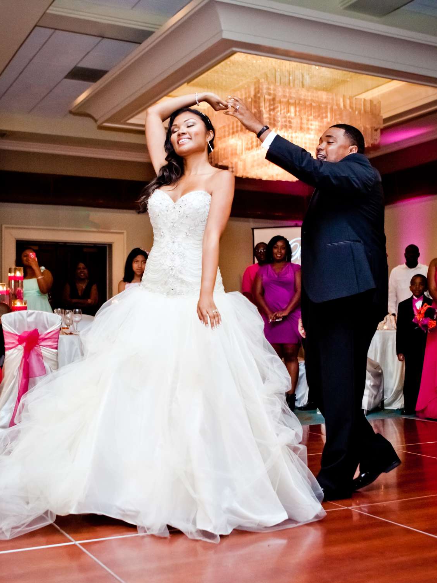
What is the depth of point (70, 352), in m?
5.574
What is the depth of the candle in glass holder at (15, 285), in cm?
675.8
